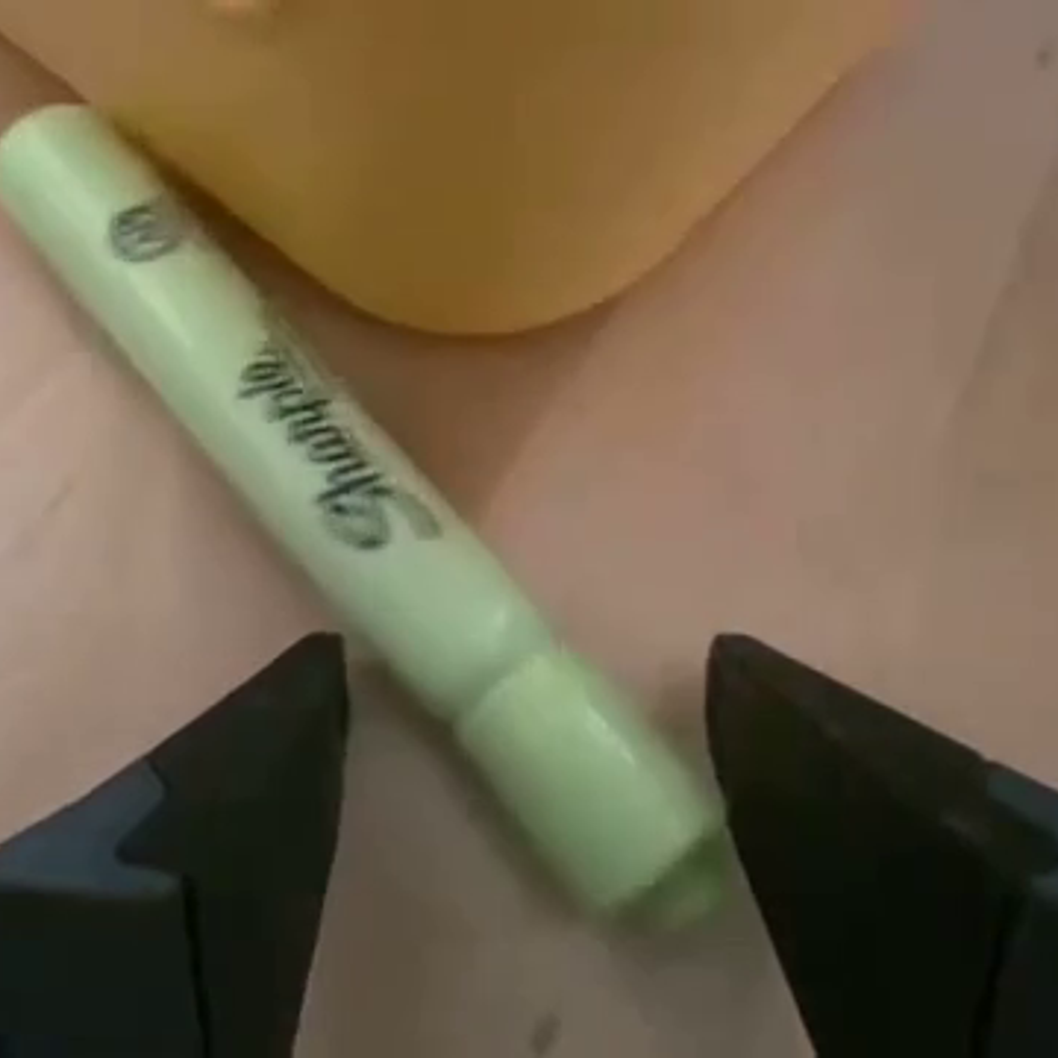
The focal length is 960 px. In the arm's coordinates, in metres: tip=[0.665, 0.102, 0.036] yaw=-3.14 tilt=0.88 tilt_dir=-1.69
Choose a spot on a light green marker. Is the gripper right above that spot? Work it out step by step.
Light green marker: at (336, 501)
Going straight down, the gripper lands at: (515, 694)
Offset right in the image ~ -0.022 m
Offset up in the image ~ 0.016 m
Image right, in the arm's axes = (cos(yaw), sin(yaw)) = (cos(-3.14), sin(-3.14)) = (-1.000, -0.002)
Image up, in the arm's axes = (-sin(yaw), cos(yaw)) = (0.002, -1.000)
Move = offset right * image right + offset up * image up = -0.022 * (-1.000, -0.002) + 0.016 * (0.002, -1.000) = (0.022, -0.016) m
New position = tip + move = (0.665, 0.102) + (0.022, -0.016) = (0.687, 0.086) m
Length of the move = sqrt(0.022**2 + (-0.016)**2) = 0.027 m
Lined up (within 0.02 m)? 0.027 >= 0.02, so no
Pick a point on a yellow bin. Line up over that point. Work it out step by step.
Yellow bin: at (451, 121)
Going straight down, the gripper lands at: (515, 694)
Offset right in the image ~ -0.015 m
Offset up in the image ~ 0.039 m
Image right, in the arm's axes = (cos(yaw), sin(yaw)) = (cos(-3.14), sin(-3.14)) = (-1.000, -0.002)
Image up, in the arm's axes = (-sin(yaw), cos(yaw)) = (0.002, -1.000)
Move = offset right * image right + offset up * image up = -0.015 * (-1.000, -0.002) + 0.039 * (0.002, -1.000) = (0.015, -0.039) m
New position = tip + move = (0.665, 0.102) + (0.015, -0.039) = (0.680, 0.063) m
Length of the move = sqrt(0.015**2 + (-0.039)**2) = 0.042 m
Already lined up (within 0.02 m)? 0.042 >= 0.02, so no
